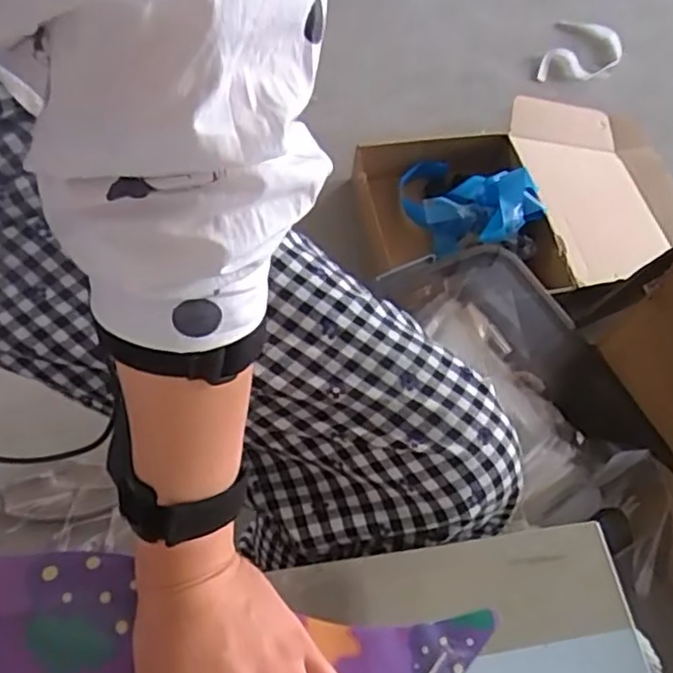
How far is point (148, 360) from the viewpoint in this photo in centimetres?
27.0

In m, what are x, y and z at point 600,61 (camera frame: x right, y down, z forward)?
(0.548, -0.569, 1.399)

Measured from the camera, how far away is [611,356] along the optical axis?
791 millimetres

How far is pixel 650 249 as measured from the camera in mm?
1131

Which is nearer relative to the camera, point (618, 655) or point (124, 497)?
point (124, 497)

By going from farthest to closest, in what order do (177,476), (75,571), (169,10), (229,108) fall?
(75,571) > (177,476) > (229,108) > (169,10)

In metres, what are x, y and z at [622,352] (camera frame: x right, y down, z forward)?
(0.329, 0.019, 0.776)

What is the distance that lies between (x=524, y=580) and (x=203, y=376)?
25.0cm

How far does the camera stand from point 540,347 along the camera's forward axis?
0.891 metres

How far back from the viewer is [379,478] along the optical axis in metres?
0.420

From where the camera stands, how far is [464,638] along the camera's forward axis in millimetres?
387

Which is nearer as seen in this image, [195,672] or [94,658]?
[195,672]

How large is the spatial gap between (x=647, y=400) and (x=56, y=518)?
2.372ft

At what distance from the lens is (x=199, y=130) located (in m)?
0.212

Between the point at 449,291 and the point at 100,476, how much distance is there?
514mm

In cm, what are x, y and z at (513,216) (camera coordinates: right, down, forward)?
(27.1, -18.5, 103.7)

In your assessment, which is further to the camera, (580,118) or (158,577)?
(580,118)

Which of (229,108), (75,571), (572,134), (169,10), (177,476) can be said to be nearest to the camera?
(169,10)

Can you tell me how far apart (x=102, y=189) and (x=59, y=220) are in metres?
0.036

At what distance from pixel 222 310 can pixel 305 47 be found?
4.02 inches

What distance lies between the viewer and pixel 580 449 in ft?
2.775

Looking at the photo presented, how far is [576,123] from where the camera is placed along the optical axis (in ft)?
4.141

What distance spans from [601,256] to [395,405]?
31.98 inches
